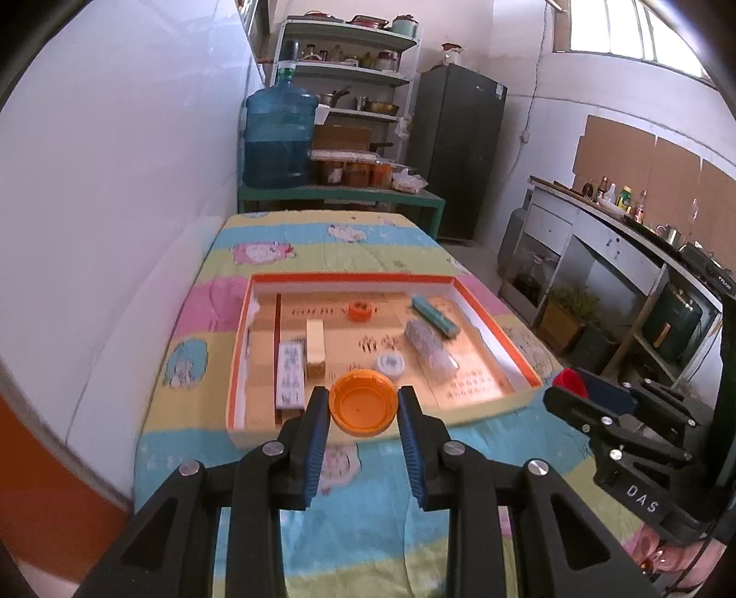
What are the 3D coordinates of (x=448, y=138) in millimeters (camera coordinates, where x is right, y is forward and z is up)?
(616, 1677, 1335)

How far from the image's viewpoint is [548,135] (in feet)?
4.641

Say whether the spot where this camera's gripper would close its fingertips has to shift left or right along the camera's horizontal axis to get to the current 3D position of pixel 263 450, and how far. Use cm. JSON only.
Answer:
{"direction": "left", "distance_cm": 3.1}

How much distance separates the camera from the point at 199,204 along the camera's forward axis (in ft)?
1.359

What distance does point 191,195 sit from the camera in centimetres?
36.7

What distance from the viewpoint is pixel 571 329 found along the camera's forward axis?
1096 millimetres

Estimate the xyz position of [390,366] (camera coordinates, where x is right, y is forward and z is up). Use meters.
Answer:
(0.026, 0.275, -0.044)

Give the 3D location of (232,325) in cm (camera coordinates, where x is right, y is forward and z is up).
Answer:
(-15.7, 31.1, -0.5)

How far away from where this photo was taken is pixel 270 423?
21.8 centimetres

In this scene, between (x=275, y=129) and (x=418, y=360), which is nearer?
(x=418, y=360)

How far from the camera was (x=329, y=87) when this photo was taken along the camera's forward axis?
64.22 inches

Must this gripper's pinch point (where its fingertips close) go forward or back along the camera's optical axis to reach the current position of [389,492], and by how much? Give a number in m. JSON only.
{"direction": "forward", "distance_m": 0.055}

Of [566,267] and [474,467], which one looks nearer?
[474,467]

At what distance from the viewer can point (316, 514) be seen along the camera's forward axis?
0.164 meters

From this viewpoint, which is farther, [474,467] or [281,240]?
[281,240]

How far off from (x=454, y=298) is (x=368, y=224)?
360 millimetres

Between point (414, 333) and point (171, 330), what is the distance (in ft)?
0.981

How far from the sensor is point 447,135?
1664 millimetres

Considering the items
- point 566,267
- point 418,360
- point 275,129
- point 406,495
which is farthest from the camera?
point 566,267

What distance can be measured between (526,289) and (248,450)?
165.9cm

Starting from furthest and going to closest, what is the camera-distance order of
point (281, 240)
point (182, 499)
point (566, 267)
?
1. point (566, 267)
2. point (281, 240)
3. point (182, 499)

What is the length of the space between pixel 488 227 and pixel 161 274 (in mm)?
2492

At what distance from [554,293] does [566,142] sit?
120.4 centimetres

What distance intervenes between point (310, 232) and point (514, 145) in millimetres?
2174

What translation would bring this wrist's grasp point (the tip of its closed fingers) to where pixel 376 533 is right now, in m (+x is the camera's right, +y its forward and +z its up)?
(0.009, 0.027, -0.114)

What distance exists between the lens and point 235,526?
47mm

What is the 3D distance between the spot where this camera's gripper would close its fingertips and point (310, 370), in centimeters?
14.0
